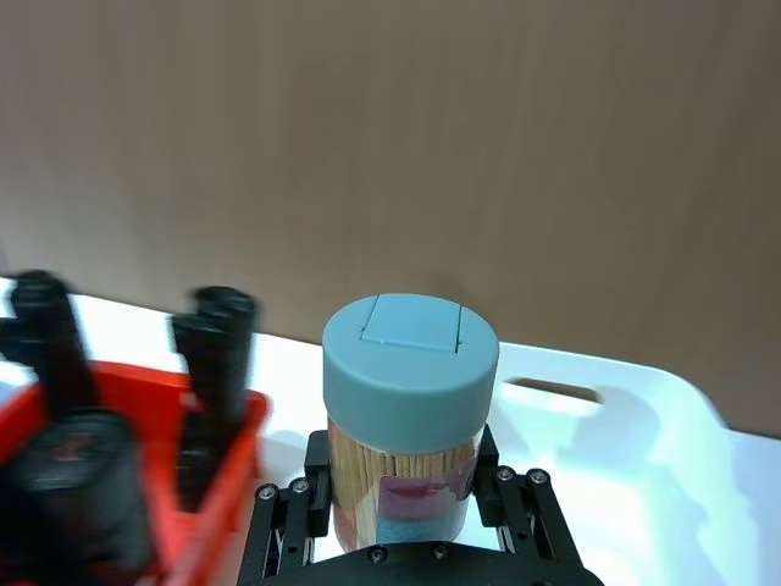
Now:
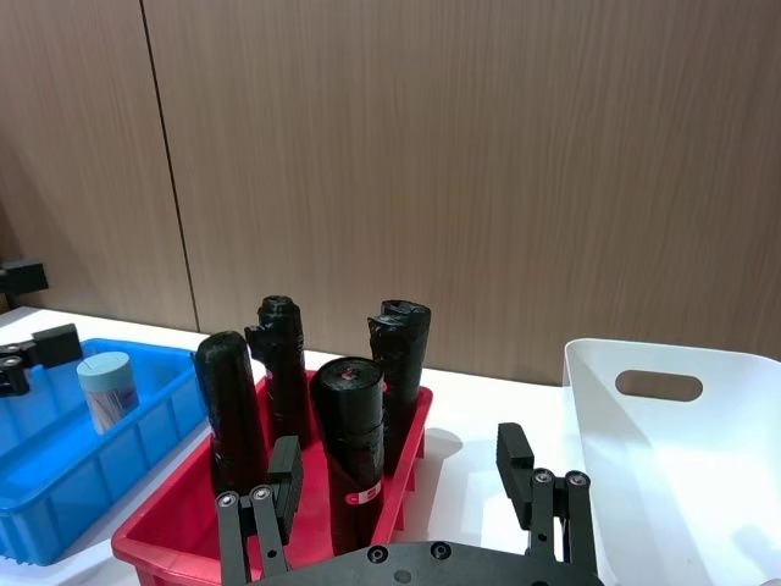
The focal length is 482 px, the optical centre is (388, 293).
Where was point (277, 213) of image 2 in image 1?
[91, 127]
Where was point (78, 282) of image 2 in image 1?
out of view
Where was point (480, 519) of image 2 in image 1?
hidden
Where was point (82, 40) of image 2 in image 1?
out of view
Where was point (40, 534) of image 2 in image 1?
out of view
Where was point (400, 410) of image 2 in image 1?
[220, 433]
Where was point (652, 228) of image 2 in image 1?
[573, 197]
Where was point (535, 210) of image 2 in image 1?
[432, 158]
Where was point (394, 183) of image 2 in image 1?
[248, 102]
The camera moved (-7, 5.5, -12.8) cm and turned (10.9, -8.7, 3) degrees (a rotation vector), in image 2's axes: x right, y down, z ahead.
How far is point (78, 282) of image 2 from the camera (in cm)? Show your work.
Match in image 1: out of view, so can't triangulate
Estimated depth ≈ 81.3 cm
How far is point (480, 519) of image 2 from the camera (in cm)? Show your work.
Match in image 1: hidden, so can't triangulate
Estimated depth ≈ 41.8 cm
